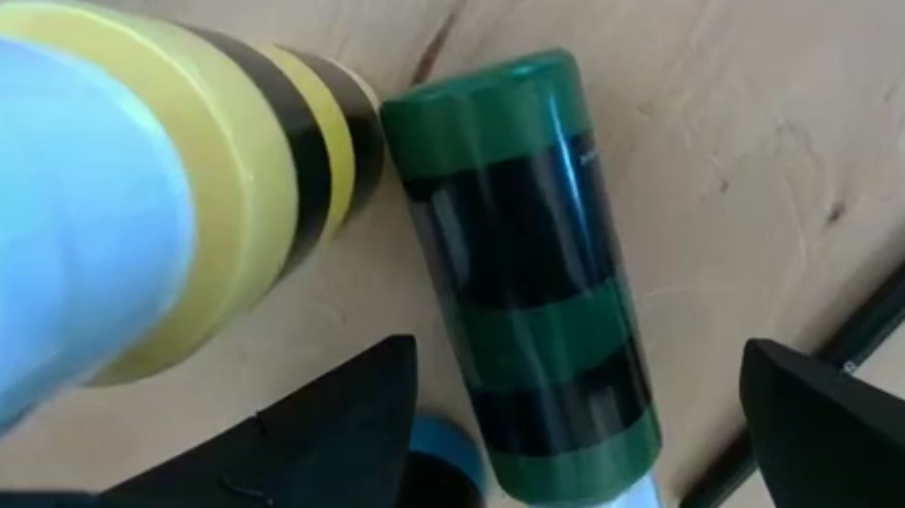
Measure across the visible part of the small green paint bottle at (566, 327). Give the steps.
Physical size ≈ 3.1 cm
Edges: (455, 354), (632, 312)
Apparent size = √((632 - 455)² + (354 - 312)²) = 182 px
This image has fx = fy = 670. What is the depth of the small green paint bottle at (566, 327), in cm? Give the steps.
Distance from the camera = focal length · physical size / apparent size = 670 · 3.1 / 182 = 11.4 cm
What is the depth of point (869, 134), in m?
0.131
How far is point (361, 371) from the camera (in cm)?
8.9
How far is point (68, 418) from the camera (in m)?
0.143
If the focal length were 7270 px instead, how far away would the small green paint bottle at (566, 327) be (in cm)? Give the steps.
Distance from the camera = focal length · physical size / apparent size = 7270 · 3.1 / 182 = 123.8 cm
